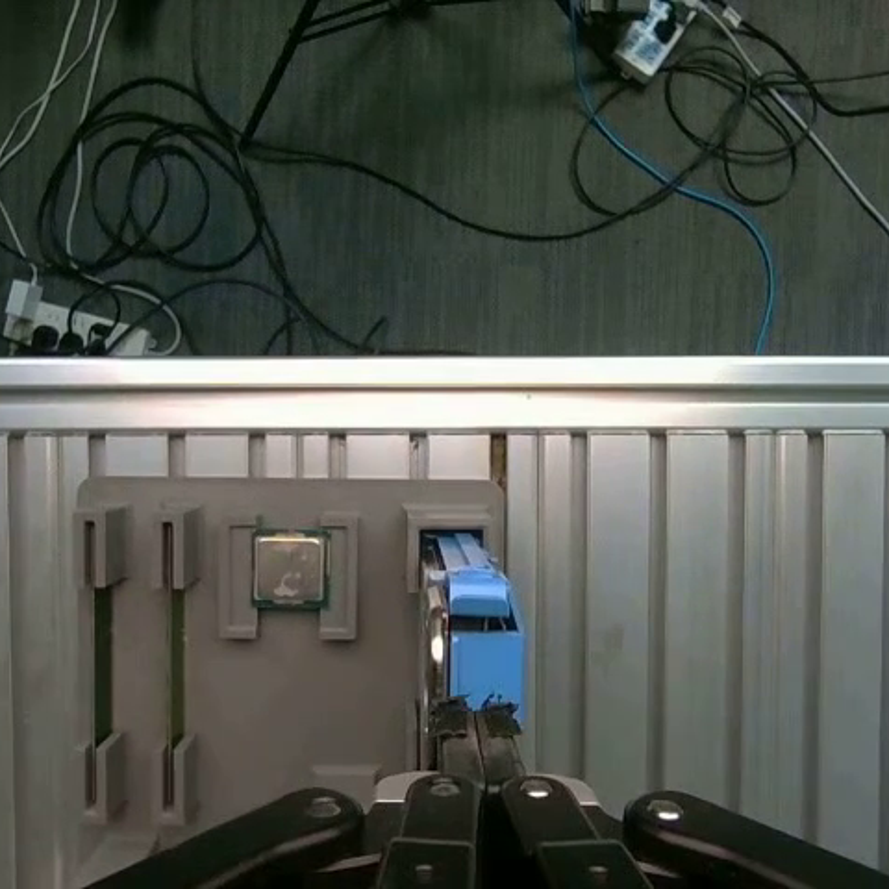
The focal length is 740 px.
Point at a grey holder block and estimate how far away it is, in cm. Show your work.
Location: (339, 615)
Endpoints: (338, 640), (340, 514)
Size in the image = sqrt((340 - 338)**2 + (640 - 514)**2) = 126 px
Real size ~ 5.9 cm
Distance = focal length * real size / size in the image = 740 * 5.9 / 126 = 34.7 cm
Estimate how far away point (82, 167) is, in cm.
119.0
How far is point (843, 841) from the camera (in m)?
0.368
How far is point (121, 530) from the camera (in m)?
0.344
